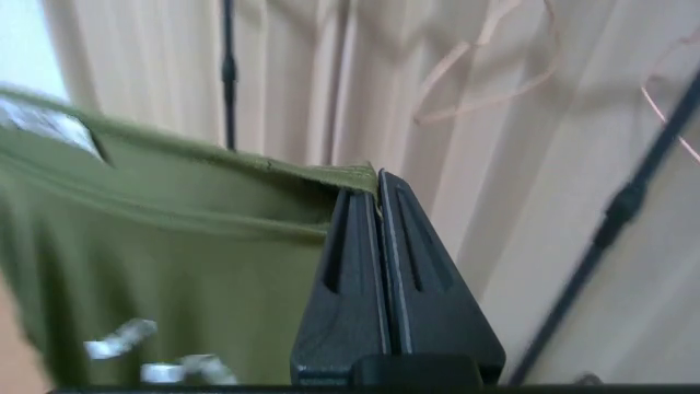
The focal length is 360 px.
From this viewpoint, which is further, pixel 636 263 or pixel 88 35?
pixel 88 35

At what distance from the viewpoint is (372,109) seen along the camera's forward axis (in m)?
0.868

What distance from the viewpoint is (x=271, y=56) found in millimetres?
914

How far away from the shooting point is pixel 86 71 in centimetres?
141.1

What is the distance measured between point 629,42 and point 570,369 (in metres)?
0.742

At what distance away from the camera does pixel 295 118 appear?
1.013m

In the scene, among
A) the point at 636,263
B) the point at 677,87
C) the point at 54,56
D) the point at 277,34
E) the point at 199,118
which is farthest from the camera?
the point at 54,56

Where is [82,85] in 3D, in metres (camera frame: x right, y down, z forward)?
(-1.095, -0.456, 1.472)

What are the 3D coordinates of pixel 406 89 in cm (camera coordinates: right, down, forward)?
(13.1, -23.0, 77.0)

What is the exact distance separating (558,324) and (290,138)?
791 mm

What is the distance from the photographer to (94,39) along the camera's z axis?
4.249ft

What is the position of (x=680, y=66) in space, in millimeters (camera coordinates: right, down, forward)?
(525, -202, 551)

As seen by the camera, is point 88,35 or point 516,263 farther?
point 88,35

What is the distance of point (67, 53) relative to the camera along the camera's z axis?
1424mm

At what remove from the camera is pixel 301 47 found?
0.902m

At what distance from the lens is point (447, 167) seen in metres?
0.828

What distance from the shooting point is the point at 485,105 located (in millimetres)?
716

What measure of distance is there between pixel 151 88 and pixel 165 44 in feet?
0.671

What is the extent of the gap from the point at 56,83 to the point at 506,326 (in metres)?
1.987

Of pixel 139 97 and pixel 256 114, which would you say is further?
pixel 139 97

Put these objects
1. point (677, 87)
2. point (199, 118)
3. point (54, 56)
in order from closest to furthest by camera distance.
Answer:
point (677, 87), point (199, 118), point (54, 56)

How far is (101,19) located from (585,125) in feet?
4.880

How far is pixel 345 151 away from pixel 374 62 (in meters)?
0.229
